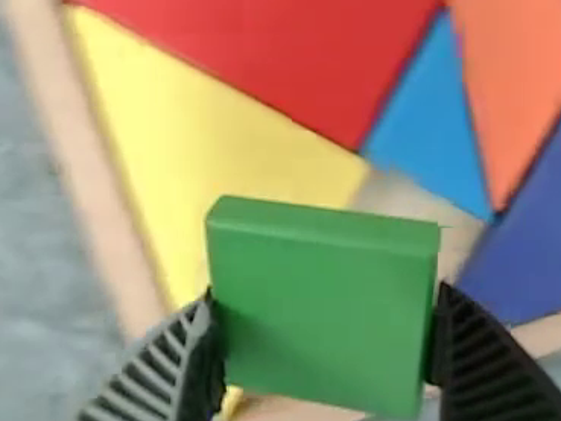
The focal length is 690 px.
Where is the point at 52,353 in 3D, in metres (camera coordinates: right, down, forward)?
(-0.051, 0.032, 0.156)

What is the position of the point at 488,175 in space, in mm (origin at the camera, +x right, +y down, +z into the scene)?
(44, -7, 144)

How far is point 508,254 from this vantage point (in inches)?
5.92

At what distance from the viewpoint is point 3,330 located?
15.4cm

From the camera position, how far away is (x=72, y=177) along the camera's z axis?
13.4 centimetres

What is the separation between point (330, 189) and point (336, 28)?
3.1 centimetres

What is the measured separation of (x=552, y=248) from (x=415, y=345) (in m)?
0.055

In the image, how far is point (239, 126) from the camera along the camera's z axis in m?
0.136

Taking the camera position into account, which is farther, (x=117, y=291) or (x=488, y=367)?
(x=117, y=291)

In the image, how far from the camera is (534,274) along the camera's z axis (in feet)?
0.498

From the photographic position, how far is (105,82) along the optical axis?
133 mm

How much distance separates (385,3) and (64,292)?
3.51 inches

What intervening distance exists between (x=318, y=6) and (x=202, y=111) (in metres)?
0.030

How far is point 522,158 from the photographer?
0.473 ft

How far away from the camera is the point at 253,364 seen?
123 millimetres

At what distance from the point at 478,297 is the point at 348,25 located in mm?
66

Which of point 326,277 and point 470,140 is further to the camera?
point 470,140

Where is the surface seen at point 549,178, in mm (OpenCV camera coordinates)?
(57, -7, 146)

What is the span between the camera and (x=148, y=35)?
0.439 feet

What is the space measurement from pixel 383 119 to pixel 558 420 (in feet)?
0.223
